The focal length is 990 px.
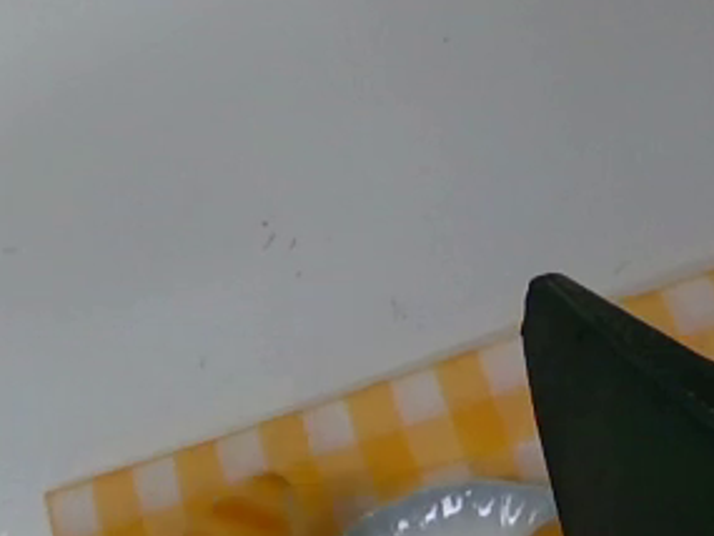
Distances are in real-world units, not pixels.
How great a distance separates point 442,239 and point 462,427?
107 mm

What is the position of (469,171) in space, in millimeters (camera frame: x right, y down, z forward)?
(64, -56, 570)

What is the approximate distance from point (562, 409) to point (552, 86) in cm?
46.5

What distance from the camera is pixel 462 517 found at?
0.492 metres

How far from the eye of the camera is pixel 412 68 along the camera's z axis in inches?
23.28

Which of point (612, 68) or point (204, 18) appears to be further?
point (204, 18)

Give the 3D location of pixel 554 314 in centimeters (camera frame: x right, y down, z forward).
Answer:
(2.6, 0.6, 13.7)

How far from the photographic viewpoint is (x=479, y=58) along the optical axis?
585 mm

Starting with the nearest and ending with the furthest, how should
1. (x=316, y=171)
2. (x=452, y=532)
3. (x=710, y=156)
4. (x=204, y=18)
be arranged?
(x=452, y=532) < (x=710, y=156) < (x=316, y=171) < (x=204, y=18)

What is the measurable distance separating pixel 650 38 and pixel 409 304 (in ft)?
0.679

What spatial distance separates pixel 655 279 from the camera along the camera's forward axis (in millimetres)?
538

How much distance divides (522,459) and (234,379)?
0.164m

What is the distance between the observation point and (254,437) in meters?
0.540

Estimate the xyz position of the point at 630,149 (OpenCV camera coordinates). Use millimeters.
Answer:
(151, -67, 557)

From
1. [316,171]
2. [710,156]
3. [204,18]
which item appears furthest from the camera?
[204,18]

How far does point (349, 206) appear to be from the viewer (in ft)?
1.898

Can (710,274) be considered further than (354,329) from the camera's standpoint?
No

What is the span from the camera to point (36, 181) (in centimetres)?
61.9

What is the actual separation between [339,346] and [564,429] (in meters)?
0.430

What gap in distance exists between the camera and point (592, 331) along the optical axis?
0.120 m

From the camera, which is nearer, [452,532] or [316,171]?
[452,532]

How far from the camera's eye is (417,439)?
525 mm

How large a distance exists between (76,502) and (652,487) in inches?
19.68
